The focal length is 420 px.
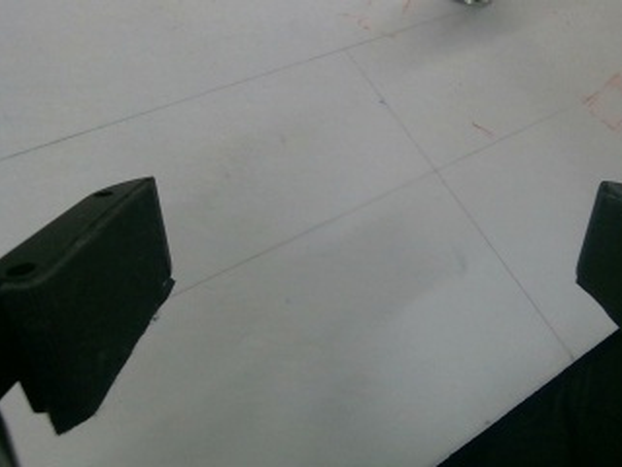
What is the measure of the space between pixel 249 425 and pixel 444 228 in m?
0.118

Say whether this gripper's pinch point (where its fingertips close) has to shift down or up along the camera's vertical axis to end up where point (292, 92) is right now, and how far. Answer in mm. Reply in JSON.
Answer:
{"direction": "up", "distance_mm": 69}

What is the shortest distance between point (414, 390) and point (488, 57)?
0.198 meters

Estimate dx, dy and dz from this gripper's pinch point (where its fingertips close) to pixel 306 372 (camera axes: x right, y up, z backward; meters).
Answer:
(-0.016, -0.059, -0.058)

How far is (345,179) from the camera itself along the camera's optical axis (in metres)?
0.202

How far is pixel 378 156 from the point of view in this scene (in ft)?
0.688

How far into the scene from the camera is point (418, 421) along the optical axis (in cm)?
16.0

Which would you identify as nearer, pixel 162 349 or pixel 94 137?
pixel 162 349

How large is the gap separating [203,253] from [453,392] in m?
0.118

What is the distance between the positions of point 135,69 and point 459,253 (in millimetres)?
186

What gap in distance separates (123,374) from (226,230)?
0.222ft

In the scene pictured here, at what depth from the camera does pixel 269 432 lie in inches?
6.11

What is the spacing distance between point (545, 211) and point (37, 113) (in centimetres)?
24.8

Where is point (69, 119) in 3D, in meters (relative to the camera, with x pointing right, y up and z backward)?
(-0.112, 0.053, -0.206)

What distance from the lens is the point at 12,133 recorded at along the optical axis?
20.1cm

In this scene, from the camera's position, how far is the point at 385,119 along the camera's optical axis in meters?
0.220

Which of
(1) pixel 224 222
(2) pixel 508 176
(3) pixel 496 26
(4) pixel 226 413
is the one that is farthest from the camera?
(3) pixel 496 26

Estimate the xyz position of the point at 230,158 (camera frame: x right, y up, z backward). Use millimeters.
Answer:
(-37, 35, -203)

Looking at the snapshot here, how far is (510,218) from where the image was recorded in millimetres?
200

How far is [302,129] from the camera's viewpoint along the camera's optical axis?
213 mm

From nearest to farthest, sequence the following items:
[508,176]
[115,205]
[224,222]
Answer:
[115,205] → [224,222] → [508,176]

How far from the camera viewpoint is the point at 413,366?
168 mm

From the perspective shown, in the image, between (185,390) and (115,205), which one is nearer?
(115,205)

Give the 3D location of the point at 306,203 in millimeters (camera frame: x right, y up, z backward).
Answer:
(-2, 14, -196)

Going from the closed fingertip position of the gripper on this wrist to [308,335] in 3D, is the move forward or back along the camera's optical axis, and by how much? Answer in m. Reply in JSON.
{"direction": "forward", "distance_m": 0.064}

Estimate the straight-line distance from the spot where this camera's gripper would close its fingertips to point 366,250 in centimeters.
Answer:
8.3

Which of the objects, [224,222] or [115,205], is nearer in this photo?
[115,205]
